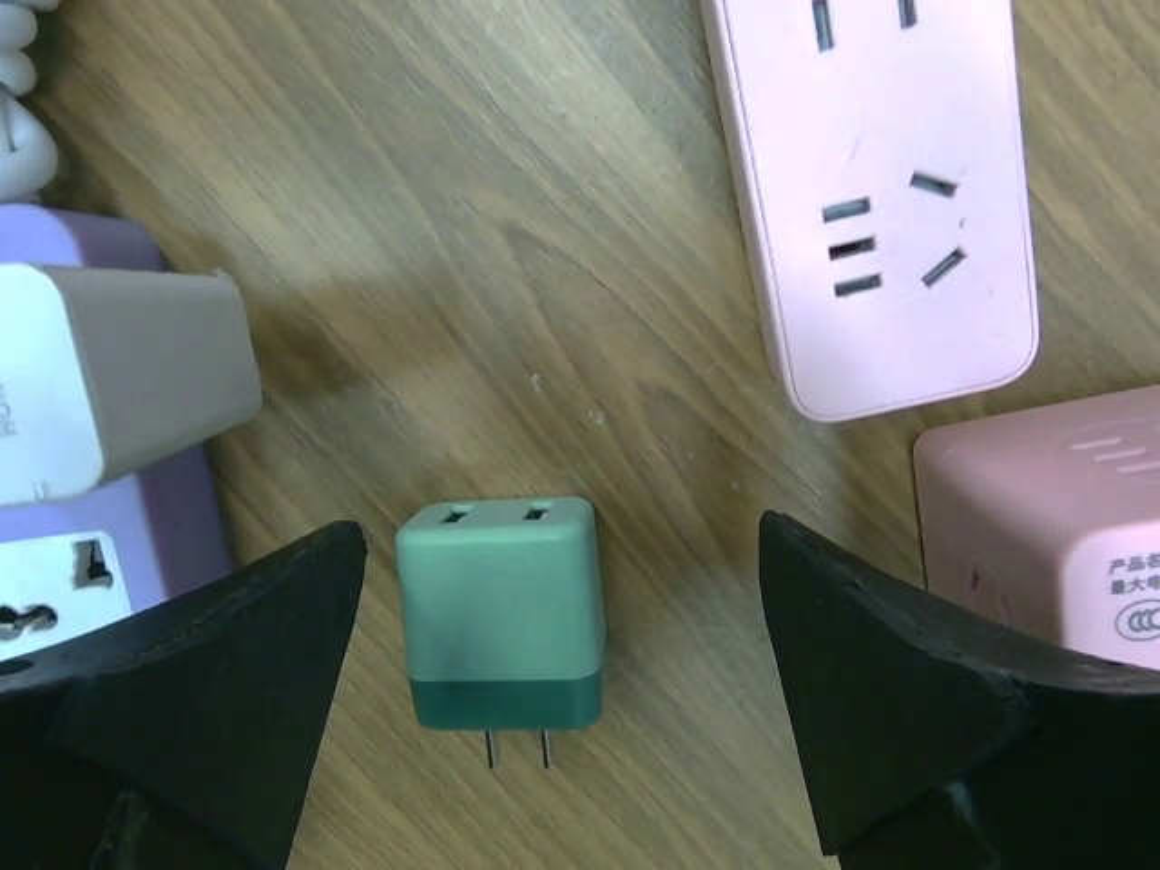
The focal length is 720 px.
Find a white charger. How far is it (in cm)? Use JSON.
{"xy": [127, 367], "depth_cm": 9.7}
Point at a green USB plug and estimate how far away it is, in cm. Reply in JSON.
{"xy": [504, 629], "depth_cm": 14.6}
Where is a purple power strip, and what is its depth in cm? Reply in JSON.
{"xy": [158, 515], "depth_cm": 14.4}
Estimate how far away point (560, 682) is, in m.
0.15
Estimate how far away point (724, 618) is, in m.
0.17
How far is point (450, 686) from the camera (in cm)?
14.9
